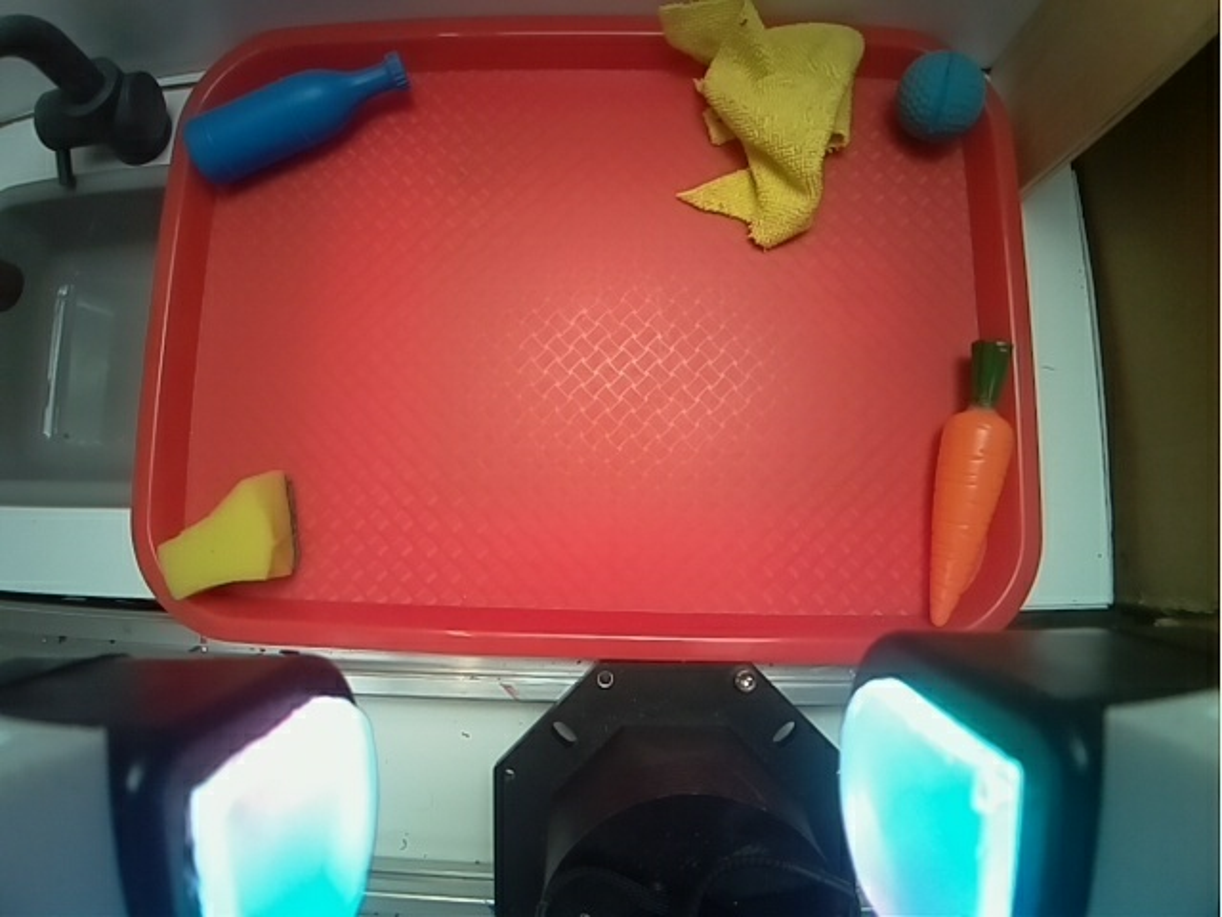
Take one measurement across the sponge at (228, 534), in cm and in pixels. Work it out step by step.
Actual span: about 6.4 cm
Edge pixels: (157, 550), (291, 521)
Apparent span = sqrt((291 - 157)^2 + (550 - 521)^2) = 137 px
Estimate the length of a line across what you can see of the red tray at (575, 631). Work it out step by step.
Actual span: about 40.5 cm
Edge pixels: (152, 324), (1030, 352)
Apparent span = sqrt((1030 - 152)^2 + (352 - 324)^2) = 878 px
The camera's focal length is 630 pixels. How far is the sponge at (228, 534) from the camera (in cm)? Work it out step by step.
Distance = focal length * actual span / apparent span = 630 * 6.4 / 137 = 29.4 cm
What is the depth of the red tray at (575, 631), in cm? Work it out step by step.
Distance = focal length * actual span / apparent span = 630 * 40.5 / 878 = 29.1 cm
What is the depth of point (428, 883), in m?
0.278
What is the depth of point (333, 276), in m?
0.305
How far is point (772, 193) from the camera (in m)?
0.283
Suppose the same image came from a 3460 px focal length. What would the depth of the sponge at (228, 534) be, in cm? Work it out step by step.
Distance = focal length * actual span / apparent span = 3460 * 6.4 / 137 = 161.6 cm
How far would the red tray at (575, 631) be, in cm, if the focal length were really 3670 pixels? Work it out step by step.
Distance = focal length * actual span / apparent span = 3670 * 40.5 / 878 = 169.3 cm
